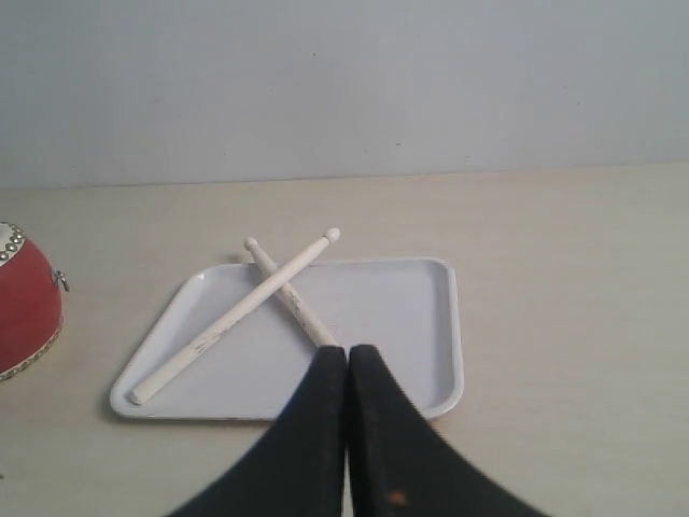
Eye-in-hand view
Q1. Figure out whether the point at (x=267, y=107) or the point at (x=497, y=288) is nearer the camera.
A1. The point at (x=497, y=288)

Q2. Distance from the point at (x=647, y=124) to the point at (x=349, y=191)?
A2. 35.1 centimeters

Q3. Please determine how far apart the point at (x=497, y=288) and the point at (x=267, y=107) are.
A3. 38.1 centimeters

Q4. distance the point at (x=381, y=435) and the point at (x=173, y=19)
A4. 67.0 centimeters

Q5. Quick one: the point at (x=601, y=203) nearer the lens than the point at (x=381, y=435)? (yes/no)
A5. No

